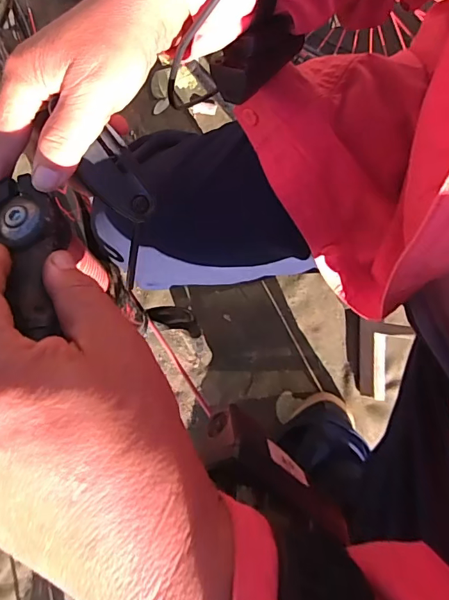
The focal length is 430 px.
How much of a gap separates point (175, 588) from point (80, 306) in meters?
0.10

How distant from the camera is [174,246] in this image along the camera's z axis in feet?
1.12

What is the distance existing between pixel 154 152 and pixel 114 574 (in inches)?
11.36

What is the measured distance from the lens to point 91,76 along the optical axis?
0.19 metres

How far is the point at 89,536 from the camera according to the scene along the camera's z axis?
0.517 ft

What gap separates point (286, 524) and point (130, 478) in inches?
2.65

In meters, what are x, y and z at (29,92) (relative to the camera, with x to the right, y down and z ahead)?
(-0.105, -0.110, 0.198)

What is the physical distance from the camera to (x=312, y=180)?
0.31 meters

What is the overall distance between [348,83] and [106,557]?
33.7cm

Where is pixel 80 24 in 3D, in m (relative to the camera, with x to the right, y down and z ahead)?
(-0.074, -0.141, 0.185)

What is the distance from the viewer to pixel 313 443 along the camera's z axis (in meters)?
0.63

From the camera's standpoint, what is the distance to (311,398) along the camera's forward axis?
31.17 inches

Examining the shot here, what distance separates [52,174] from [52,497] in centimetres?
14.2

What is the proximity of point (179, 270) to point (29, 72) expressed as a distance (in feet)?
0.67

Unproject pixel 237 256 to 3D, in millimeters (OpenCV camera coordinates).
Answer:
(8, -41, 361)

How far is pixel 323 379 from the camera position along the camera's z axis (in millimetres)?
795

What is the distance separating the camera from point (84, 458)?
0.511 ft

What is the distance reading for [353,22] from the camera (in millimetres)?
293
